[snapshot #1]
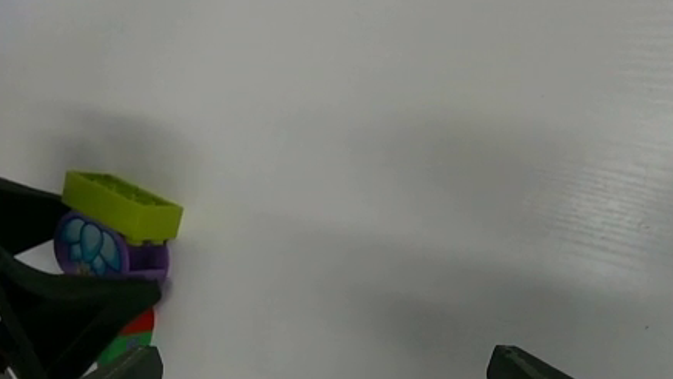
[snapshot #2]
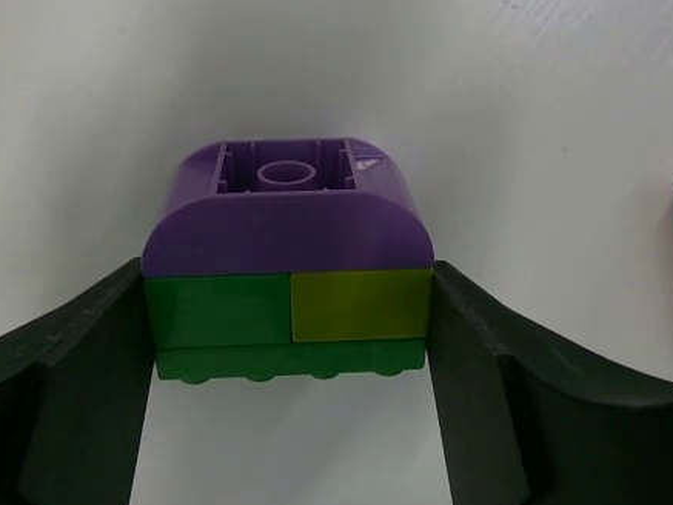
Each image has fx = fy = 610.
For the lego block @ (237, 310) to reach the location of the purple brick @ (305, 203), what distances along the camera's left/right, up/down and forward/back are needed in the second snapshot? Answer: Right 0.6 inches, up 0.9 inches and back 0.3 inches
